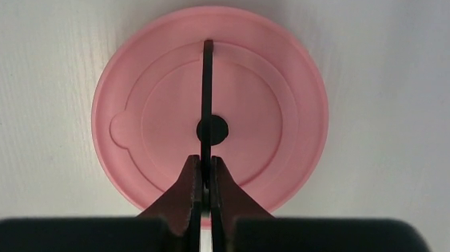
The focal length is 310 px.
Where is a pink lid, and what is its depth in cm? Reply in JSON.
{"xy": [268, 87], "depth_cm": 15.5}
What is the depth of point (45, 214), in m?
0.21
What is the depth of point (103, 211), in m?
0.21
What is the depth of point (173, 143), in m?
0.17
